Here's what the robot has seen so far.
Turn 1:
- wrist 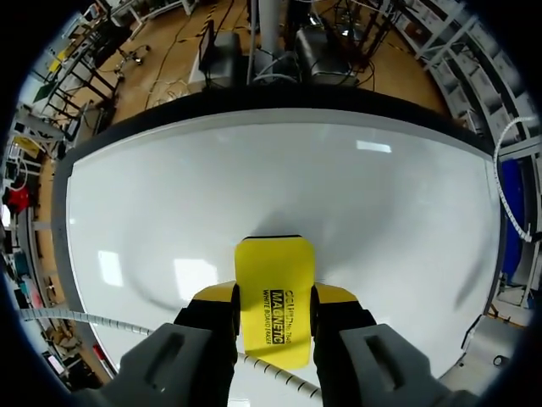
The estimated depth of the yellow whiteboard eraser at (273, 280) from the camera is 9.4 centimetres.
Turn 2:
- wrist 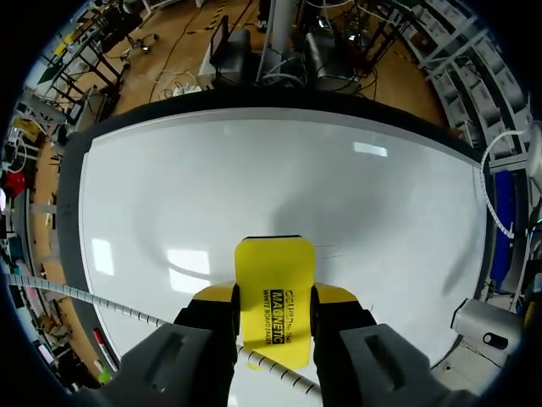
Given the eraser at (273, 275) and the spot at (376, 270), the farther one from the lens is the spot at (376, 270).
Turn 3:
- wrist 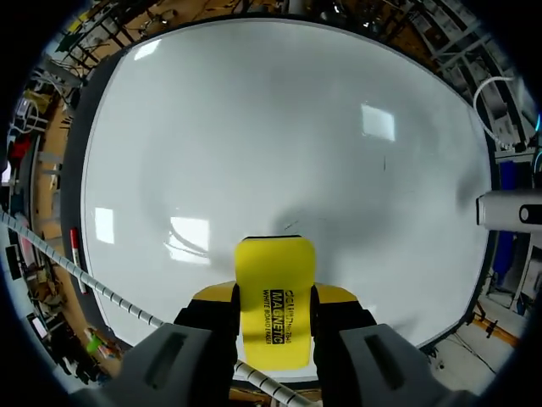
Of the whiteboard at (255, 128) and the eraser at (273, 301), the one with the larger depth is the whiteboard.
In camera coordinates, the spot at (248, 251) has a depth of 9.8 centimetres.
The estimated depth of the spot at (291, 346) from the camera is 8.9 centimetres.
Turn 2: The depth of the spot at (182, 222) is 17.1 centimetres.
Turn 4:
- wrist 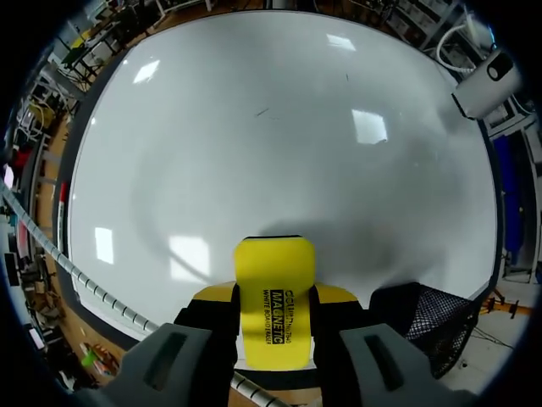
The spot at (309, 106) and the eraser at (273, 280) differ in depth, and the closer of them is the eraser at (273, 280).
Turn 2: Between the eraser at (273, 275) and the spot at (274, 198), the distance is 9.5 centimetres.
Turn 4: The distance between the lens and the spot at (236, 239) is 14.9 centimetres.
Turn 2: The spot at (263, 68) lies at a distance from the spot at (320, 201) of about 81.5 centimetres.
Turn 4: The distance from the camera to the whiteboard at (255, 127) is 16.0 centimetres.
